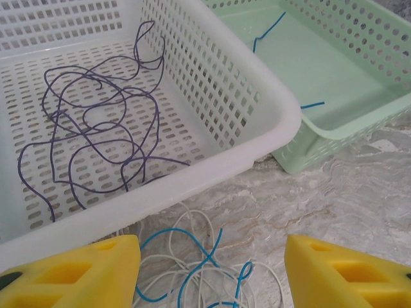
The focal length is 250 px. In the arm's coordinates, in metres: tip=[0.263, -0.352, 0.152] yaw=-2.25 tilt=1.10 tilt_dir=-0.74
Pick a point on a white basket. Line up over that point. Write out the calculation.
White basket: pixel (161, 193)
Spot straight below the gripper: (193, 298)
Error right in the picture ≈ -0.023 m
Error up in the picture ≈ 0.035 m
Picture right, in the arm's axes = (cos(yaw), sin(yaw)) = (cos(-2.25), sin(-2.25)) = (-0.628, -0.778)
Picture up, in the arm's axes = (-sin(yaw), cos(yaw)) = (0.778, -0.628)
Move = error right * picture right + error up * picture up = -0.023 * (-0.628, -0.778) + 0.035 * (0.778, -0.628) = (0.042, -0.004) m
Goal = tip + move = (0.263, -0.352) + (0.042, -0.004) = (0.305, -0.356) m
Distance to move = sqrt(0.042^2 + (-0.004)^2) = 0.042 m
Lined up already (within 0.02 m)? 0.042 >= 0.02, so no
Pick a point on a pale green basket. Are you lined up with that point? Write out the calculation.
Pale green basket: pixel (347, 125)
Spot straight below the gripper: (193, 298)
Error right in the picture ≈ 0.118 m
Error up in the picture ≈ 0.115 m
Picture right, in the arm's axes = (cos(yaw), sin(yaw)) = (cos(-2.25), sin(-2.25)) = (-0.628, -0.778)
Picture up, in the arm's axes = (-sin(yaw), cos(yaw)) = (0.778, -0.628)
Move = error right * picture right + error up * picture up = 0.118 * (-0.628, -0.778) + 0.115 * (0.778, -0.628) = (0.015, -0.164) m
Goal = tip + move = (0.263, -0.352) + (0.015, -0.164) = (0.278, -0.516) m
Distance to move = sqrt(0.015^2 + (-0.164)^2) = 0.165 m
Lined up (within 0.02 m)? 0.165 >= 0.02, so no
